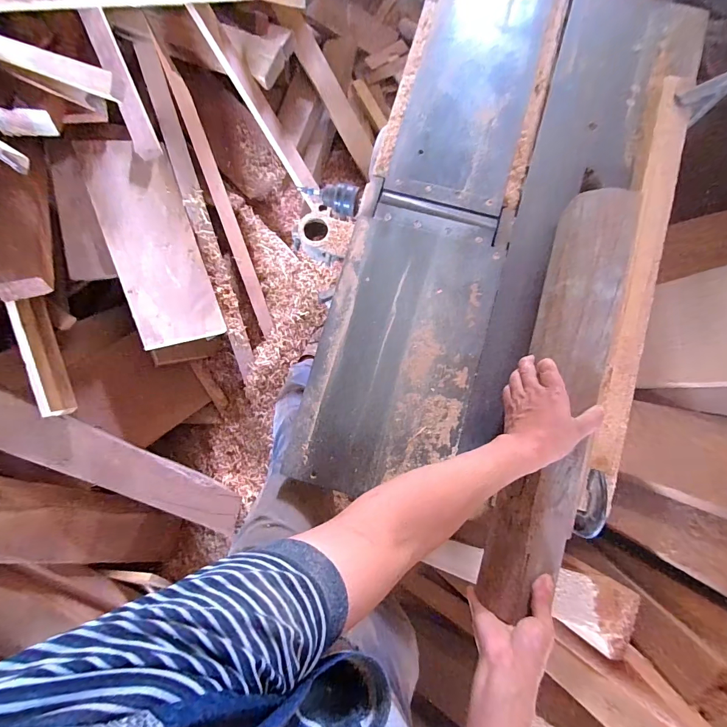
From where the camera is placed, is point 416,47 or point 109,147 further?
point 109,147

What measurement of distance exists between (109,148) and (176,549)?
1142mm

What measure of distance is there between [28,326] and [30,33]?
607 millimetres

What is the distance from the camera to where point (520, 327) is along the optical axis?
59.9 cm

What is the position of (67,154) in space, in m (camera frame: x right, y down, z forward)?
(-0.712, -0.499, 0.918)

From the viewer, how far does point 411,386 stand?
59.2 cm

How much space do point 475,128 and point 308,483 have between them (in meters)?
0.68

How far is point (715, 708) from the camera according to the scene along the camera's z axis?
0.50m

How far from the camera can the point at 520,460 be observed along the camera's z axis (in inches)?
16.82

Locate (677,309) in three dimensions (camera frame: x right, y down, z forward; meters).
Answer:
(0.598, -0.100, 0.699)

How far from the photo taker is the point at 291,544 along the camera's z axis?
25.0cm

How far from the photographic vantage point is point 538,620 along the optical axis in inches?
16.37

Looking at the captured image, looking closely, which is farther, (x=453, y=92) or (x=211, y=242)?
(x=211, y=242)

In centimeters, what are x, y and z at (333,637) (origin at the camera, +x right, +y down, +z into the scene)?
(-1.9, 17.5, 22.4)

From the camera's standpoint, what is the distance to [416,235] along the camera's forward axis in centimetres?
63.7

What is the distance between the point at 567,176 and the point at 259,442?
3.401ft

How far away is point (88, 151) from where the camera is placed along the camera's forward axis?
0.94m

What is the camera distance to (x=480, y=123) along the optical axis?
67.1cm

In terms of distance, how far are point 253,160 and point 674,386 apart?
1.23 m

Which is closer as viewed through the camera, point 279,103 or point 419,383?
point 419,383

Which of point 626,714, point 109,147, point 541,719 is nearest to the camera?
point 626,714

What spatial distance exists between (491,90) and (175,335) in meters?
0.88

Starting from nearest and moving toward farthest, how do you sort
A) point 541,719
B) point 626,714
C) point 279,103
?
1. point 626,714
2. point 541,719
3. point 279,103
